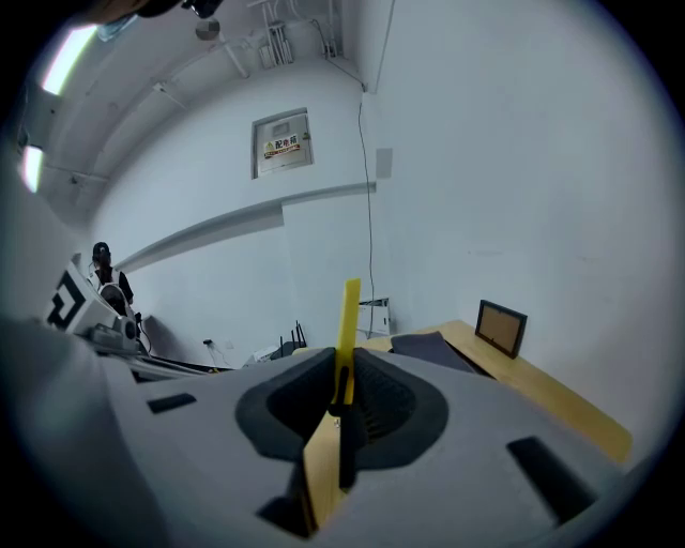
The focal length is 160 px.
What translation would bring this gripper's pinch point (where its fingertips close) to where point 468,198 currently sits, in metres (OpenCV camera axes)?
(0.378, -0.264, 0.278)

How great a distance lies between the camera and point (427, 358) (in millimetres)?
264

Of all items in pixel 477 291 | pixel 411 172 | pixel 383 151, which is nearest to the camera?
pixel 477 291

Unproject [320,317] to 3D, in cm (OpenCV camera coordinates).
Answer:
(-15.8, 34.0, 112.1)

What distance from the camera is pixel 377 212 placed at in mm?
1041

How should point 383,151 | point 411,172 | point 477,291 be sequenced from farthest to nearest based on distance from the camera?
point 383,151 > point 411,172 > point 477,291

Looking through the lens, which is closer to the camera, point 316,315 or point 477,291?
point 477,291

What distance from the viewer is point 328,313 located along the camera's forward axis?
3.665 ft

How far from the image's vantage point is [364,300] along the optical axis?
43.41 inches

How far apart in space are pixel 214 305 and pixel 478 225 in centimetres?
182.3

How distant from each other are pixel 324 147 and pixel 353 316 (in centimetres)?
122.0

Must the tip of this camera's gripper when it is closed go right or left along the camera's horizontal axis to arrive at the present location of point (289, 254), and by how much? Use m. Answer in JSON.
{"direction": "left", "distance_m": 0.360}

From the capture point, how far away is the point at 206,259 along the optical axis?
1184mm

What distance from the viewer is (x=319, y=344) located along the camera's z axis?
114.2 centimetres

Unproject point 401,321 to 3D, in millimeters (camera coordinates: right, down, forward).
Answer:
(400, 350, 1026)

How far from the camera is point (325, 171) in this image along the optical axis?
968 millimetres

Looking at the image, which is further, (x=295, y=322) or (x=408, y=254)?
(x=295, y=322)

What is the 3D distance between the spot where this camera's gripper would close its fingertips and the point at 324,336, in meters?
1.126

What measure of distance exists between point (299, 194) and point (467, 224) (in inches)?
37.79

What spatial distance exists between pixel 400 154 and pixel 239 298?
153.2cm

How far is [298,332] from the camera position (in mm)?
1120

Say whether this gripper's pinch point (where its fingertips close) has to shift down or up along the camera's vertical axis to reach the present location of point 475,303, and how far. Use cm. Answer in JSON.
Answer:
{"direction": "down", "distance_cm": 5.2}

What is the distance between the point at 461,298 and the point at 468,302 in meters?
0.032

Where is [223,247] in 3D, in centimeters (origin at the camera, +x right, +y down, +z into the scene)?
(-100.4, -18.5, 117.1)

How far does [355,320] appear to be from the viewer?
117mm

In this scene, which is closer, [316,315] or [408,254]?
[408,254]

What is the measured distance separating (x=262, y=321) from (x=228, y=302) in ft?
1.180
